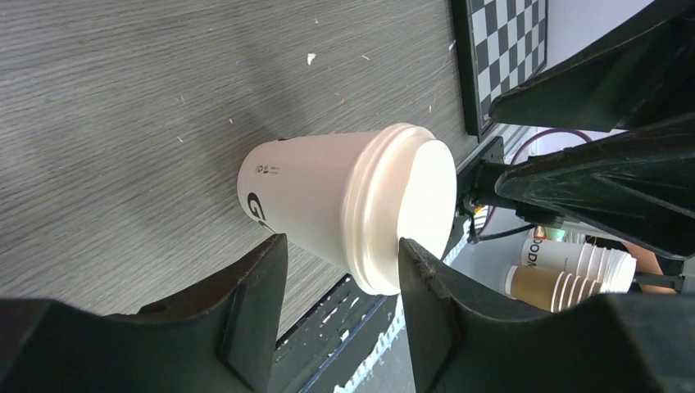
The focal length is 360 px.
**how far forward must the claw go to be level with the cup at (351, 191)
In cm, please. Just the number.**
1.9

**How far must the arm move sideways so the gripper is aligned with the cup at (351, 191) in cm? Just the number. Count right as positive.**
0.4

